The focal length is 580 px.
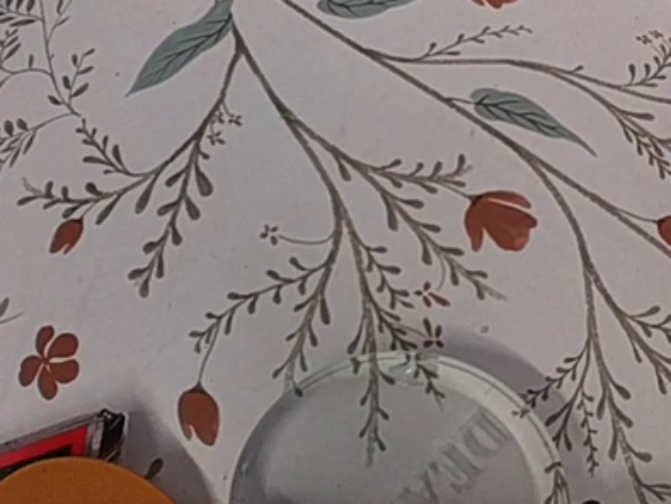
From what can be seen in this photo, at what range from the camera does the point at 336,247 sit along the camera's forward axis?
12.2 centimetres

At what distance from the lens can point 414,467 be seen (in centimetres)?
10.2

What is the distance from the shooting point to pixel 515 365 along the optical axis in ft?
0.353

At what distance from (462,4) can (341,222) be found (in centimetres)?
7.3

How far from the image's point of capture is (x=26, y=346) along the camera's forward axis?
4.83 inches

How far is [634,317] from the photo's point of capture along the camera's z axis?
0.108 meters

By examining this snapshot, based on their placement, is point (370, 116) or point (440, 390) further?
point (370, 116)

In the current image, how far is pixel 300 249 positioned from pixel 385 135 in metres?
0.034

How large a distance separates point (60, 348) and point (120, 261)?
24 millimetres

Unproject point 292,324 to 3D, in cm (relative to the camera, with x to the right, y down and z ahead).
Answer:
(-0.9, 1.5, 11.7)

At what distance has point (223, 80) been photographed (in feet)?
0.478

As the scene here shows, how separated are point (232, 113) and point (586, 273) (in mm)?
91

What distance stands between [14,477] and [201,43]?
0.119 m

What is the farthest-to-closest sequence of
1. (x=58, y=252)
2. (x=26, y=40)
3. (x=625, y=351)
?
(x=26, y=40) > (x=58, y=252) > (x=625, y=351)

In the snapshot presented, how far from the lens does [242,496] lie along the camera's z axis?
104mm

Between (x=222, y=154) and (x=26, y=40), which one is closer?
(x=222, y=154)

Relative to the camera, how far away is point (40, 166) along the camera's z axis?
143mm

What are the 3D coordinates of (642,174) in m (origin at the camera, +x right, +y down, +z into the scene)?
(0.071, -0.018, 0.120)

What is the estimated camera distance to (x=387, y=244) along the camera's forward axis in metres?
0.121

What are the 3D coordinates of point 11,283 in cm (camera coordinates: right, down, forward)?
(-8.1, 0.8, 13.0)

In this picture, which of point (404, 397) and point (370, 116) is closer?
point (404, 397)

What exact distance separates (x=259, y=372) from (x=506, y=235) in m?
0.058

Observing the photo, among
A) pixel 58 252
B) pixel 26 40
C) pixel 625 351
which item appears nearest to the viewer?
pixel 625 351
